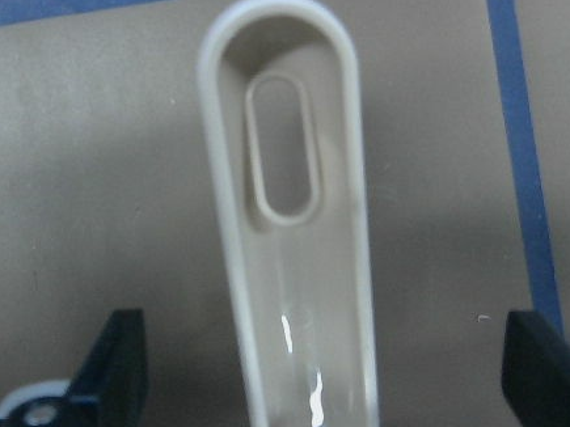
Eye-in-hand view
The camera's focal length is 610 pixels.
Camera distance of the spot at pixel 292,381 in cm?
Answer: 20.9
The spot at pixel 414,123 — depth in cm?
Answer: 21.2
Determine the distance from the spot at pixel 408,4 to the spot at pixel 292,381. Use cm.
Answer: 13.7
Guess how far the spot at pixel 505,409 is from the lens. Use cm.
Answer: 22.0
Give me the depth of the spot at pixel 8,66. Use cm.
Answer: 20.3
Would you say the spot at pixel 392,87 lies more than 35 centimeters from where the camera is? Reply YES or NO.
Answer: NO.
